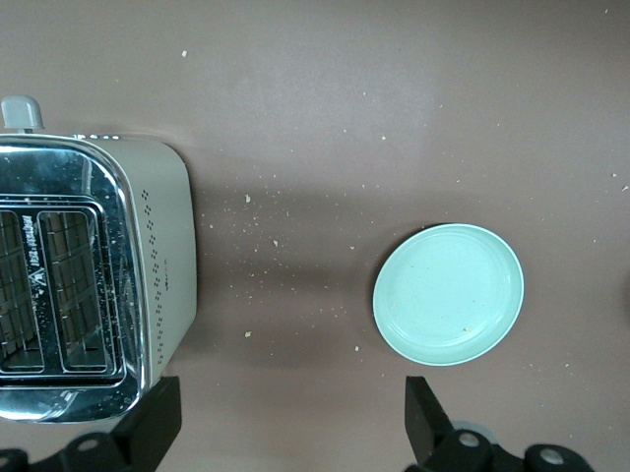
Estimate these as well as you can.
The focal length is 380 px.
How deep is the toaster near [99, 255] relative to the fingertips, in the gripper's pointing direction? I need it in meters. 0.134 m
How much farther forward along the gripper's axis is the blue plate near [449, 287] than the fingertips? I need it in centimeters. 34.4 cm
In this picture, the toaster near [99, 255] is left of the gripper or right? left
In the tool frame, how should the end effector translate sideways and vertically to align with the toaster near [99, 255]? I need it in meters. 0.160 m left, 0.039 m up
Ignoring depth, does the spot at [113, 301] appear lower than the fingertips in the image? no
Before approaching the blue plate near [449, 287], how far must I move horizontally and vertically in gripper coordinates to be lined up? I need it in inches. 7.3 in right, 1.2 in down
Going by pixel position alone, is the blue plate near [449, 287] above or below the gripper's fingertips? above
